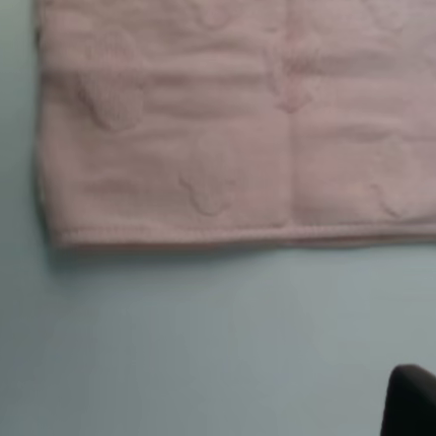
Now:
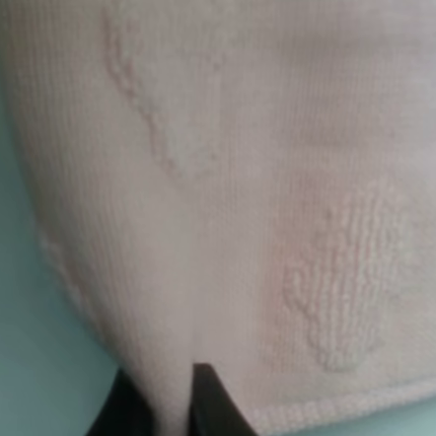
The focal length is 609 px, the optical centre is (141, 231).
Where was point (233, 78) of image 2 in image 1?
[143, 95]
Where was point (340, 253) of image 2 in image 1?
[189, 177]
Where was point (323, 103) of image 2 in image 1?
[182, 111]
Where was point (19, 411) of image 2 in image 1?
[26, 254]
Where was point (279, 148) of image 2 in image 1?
[163, 128]
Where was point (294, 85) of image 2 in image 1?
[170, 102]
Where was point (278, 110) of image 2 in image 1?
[163, 111]
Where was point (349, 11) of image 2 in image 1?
[192, 73]
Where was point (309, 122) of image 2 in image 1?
[176, 118]
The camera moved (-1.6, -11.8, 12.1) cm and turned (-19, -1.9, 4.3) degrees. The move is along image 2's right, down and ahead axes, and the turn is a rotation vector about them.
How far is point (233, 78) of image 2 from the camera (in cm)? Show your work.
In image 1: (143, 95)
Lens distortion: small
Corrected for the turn = (143, 95) rotated by (19, 1.9, -4.3) degrees = (145, -144)
Disparity in y = -144 - 78 = -222 px
Pixels from centre = -144 - 231 = -375 px
Depth = (focal length * move down - pixels from centre * move ahead) / disparity = (609 * (-11.8) - (-375) * 12.1) / (-222) = (-7186.2 - (-4537.5)) / (-222) = -2648.7 / (-222) = 11.9 cm
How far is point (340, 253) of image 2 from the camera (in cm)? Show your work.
In image 1: (189, 177)
Lens distortion: small
Corrected for the turn = (189, 177) rotated by (19, 1.9, -4.3) degrees = (202, -46)
Disparity in y = -46 - 253 = -299 px
Pixels from centre = -46 - 231 = -277 px
Depth = (focal length * move down - pixels from centre * move ahead) / disparity = (609 * (-11.8) - (-277) * 12.1) / (-299) = (-7186.2 - (-3351.7)) / (-299) = -3834.5 / (-299) = 12.8 cm
